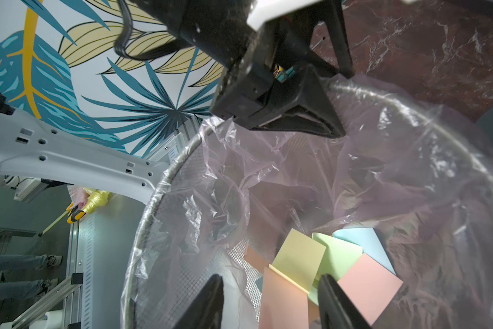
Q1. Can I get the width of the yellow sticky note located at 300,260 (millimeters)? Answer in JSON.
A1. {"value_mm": 52}

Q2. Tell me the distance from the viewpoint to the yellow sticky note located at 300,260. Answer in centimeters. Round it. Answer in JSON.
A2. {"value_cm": 25}

